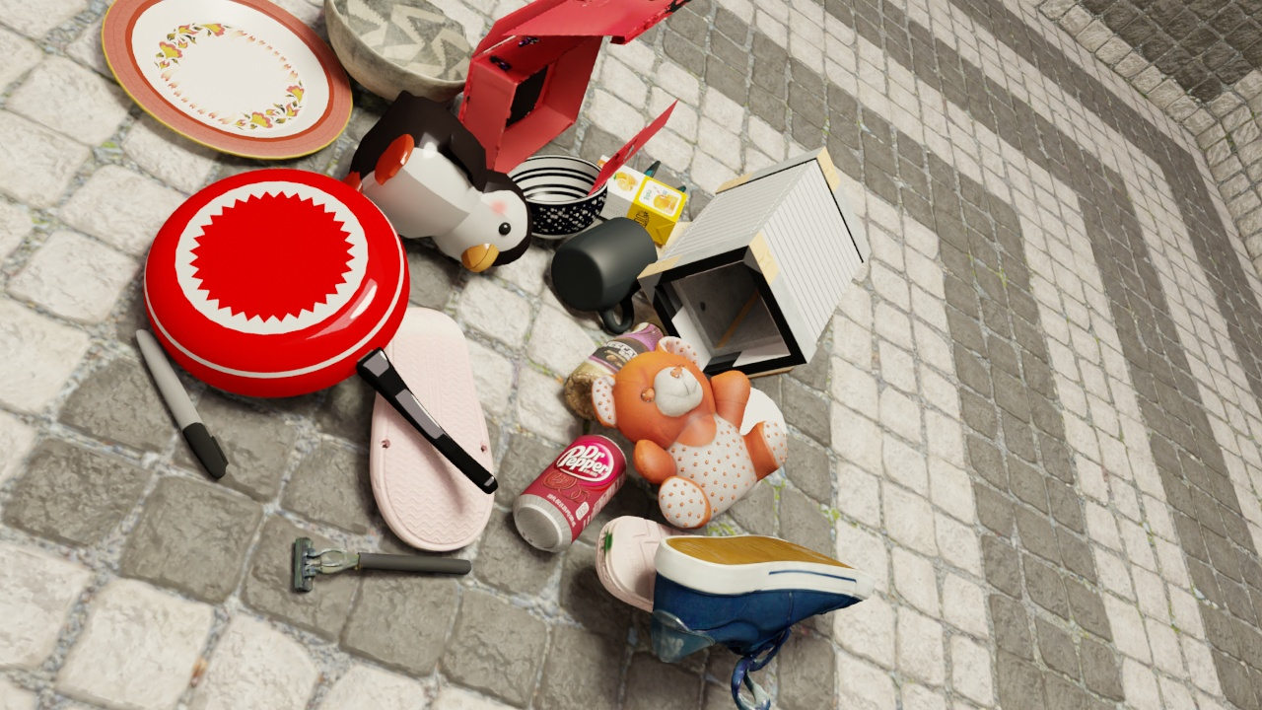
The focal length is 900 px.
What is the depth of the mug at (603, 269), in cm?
100.0
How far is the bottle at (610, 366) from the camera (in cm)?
95.9
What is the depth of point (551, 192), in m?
0.975
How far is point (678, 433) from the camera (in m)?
0.815
